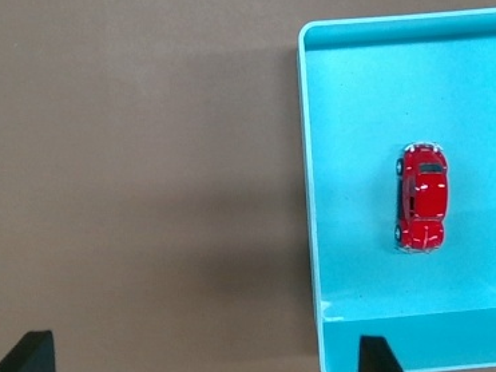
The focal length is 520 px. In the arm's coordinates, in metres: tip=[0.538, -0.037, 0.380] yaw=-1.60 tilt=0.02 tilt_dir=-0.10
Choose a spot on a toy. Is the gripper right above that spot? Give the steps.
Toy: pixel (421, 167)
Where the gripper would land: (231, 183)
Gap right in the image ≈ 0.188 m
Gap up in the image ≈ 0.017 m
Image right, in the arm's axes = (cos(yaw), sin(yaw)) = (cos(-1.60), sin(-1.60)) = (-0.029, -1.000)
Image up, in the arm's axes = (-sin(yaw), cos(yaw)) = (1.000, -0.029)
Move = gap right × image right + gap up × image up = 0.188 × (-0.029, -1.000) + 0.017 × (1.000, -0.029) = (0.012, -0.188) m
Target = tip + move = (0.538, -0.037) + (0.012, -0.188) = (0.550, -0.225) m
Length of the move = √(0.012² + (-0.188)²) = 0.188 m
Lined up (within 0.02 m)? 0.188 ≥ 0.02, so no
